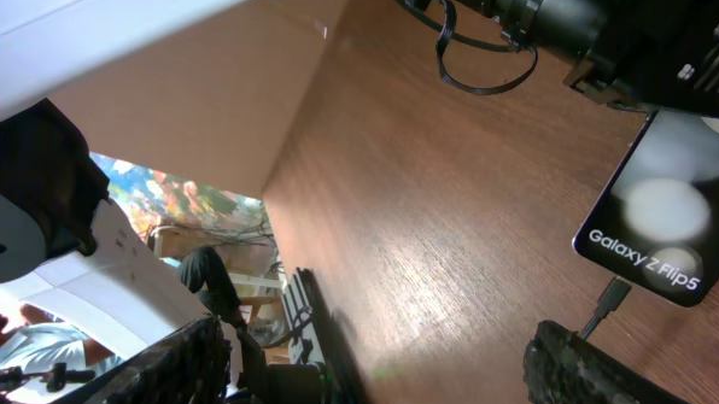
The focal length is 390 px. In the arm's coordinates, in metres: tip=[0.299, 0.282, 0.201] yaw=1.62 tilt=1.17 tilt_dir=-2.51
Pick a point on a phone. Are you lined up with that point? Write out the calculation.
Phone: pixel (680, 210)
Where the gripper would land if lowered vertically: (688, 363)
Error right in the image: about 0.027 m (measured in the arm's xy plane; from this camera angle, the point appears left of the landing spot)
Error up in the image: about 0.073 m
Image right, in the arm's axes = (cos(yaw), sin(yaw)) = (cos(1.62), sin(1.62)) = (-0.049, 0.999)
Image up, in the arm's axes = (-sin(yaw), cos(yaw)) = (-0.999, -0.049)
Move = error right * image right + error up * image up = 0.027 * (-0.049, 0.999) + 0.073 * (-0.999, -0.049) = (-0.074, 0.023) m
Goal = tip + move = (0.299, 0.282) + (-0.074, 0.023) = (0.225, 0.305) m
Length of the move = sqrt((-0.074)^2 + 0.023^2) = 0.077 m
Lined up (within 0.02 m)? 0.077 >= 0.02, so no
